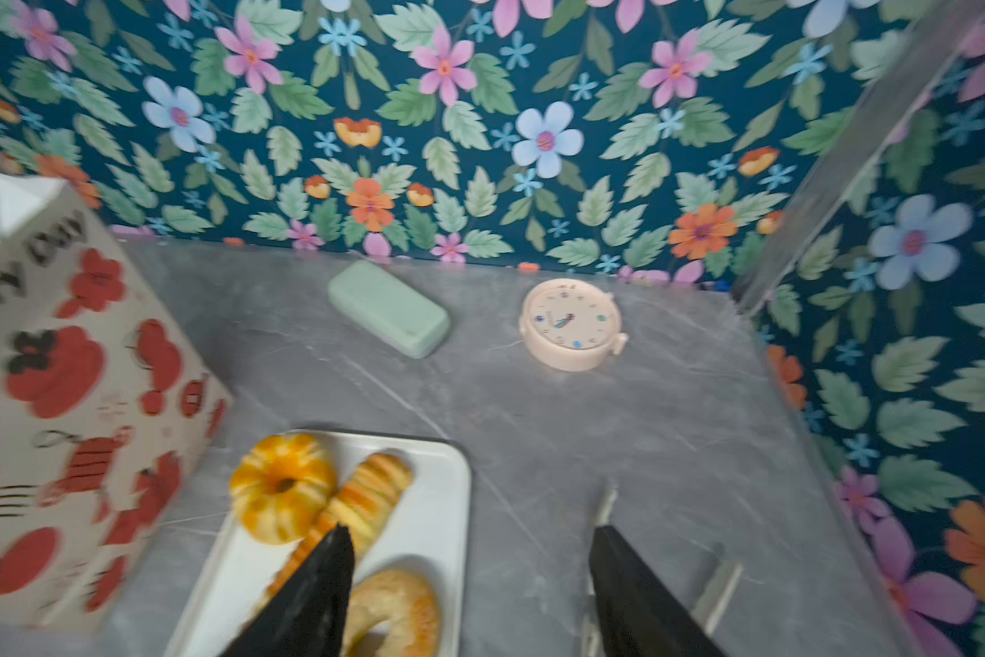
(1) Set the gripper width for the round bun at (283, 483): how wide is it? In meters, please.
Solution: 0.083 m
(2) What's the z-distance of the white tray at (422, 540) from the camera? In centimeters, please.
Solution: 35.1 cm
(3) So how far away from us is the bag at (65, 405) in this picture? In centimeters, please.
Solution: 25.3 cm
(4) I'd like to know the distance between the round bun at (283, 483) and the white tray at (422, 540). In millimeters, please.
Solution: 138 mm
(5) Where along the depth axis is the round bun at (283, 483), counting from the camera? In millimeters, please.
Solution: 350 mm
